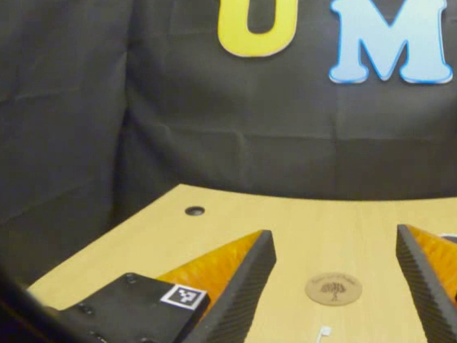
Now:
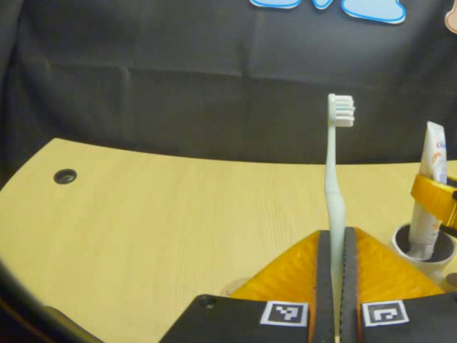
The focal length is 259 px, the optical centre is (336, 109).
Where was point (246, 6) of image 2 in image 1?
[327, 82]
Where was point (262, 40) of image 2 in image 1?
[343, 109]
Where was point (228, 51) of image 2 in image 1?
[319, 118]
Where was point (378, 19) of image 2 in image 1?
[431, 81]
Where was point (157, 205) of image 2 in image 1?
[270, 229]
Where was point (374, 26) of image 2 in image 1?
[428, 87]
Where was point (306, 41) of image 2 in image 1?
[379, 105]
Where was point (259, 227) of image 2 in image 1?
[343, 243]
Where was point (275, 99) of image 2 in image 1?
[360, 152]
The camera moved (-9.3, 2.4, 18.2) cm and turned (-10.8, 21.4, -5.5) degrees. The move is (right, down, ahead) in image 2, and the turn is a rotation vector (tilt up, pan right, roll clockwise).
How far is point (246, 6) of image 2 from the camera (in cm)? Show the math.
Match in image 1: (327, 82)
Lens distortion: too large to triangulate
Depth by eye: about 61.3 cm
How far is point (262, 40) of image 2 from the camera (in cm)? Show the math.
Match in image 1: (343, 109)
Lens distortion: too large to triangulate
Depth by eye: about 64.5 cm
